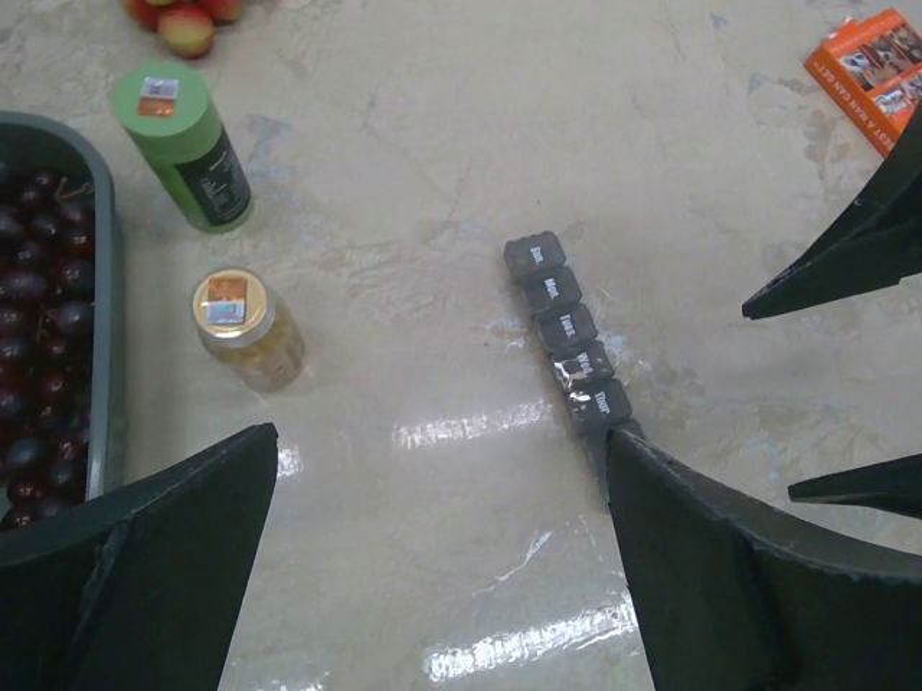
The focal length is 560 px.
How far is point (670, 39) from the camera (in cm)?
50.0
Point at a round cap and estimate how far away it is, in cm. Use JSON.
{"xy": [232, 303], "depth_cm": 28.2}
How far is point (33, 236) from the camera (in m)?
0.326
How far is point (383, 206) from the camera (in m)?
0.415
